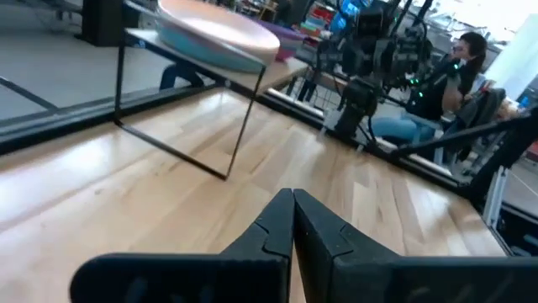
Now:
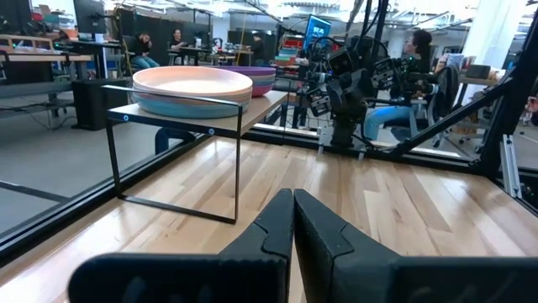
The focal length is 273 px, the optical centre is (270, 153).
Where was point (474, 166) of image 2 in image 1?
[462, 188]
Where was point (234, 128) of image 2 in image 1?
[252, 87]
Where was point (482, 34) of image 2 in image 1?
[510, 60]
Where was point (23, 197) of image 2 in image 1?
[11, 94]
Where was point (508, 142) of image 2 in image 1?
[502, 175]
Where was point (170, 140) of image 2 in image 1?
[177, 78]
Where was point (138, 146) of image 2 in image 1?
[140, 75]
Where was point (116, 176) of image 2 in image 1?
[117, 101]
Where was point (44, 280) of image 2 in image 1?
[29, 185]
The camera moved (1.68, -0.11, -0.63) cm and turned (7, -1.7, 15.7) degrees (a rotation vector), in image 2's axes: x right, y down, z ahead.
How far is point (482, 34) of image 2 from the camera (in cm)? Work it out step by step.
Match in image 1: (510, 60)
Lens distortion: small
Without the rotation = (510, 60) rotated by (-7, 1.7, -15.7) degrees = (484, 33)
Parallax in x = 484 - 482 = 2 px, too small to triangulate
Depth ≈ 385.7 cm
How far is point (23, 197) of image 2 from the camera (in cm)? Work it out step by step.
Match in image 1: (11, 94)
Lens distortion: small
Without the rotation = (11, 94) rotated by (-7, 1.7, -15.7) degrees = (25, 197)
Parallax in x = 25 - 23 = 2 px, too small to triangulate
Depth ≈ 193.3 cm
